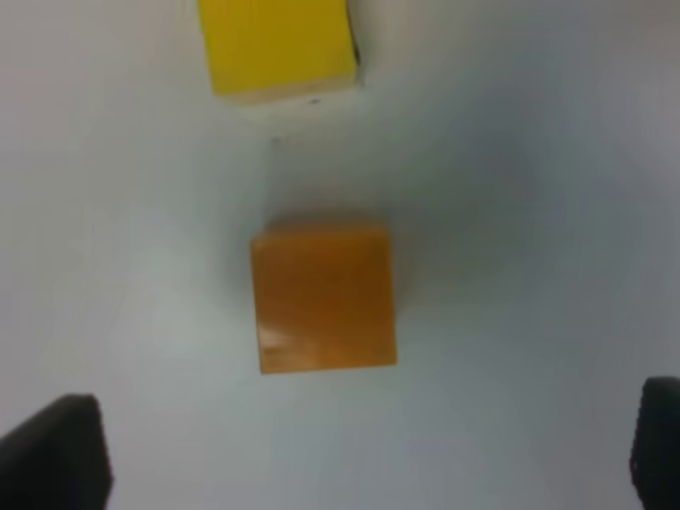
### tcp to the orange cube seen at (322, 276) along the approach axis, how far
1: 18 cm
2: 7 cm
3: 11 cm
2

